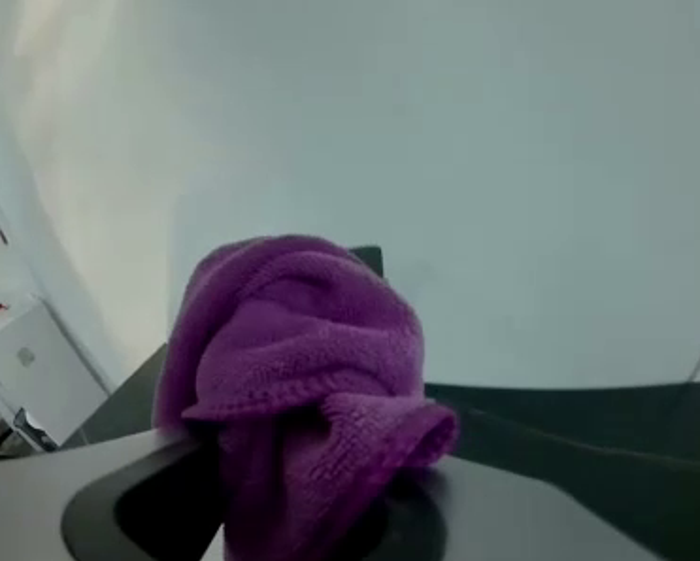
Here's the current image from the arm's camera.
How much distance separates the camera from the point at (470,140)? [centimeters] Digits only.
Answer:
20.9
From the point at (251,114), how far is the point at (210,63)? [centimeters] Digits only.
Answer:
6.6
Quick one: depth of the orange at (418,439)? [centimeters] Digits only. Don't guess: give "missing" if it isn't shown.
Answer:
missing
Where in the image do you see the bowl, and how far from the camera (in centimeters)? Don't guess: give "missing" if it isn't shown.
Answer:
missing
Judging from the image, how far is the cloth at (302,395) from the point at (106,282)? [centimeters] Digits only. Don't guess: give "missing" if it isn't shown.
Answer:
56.6
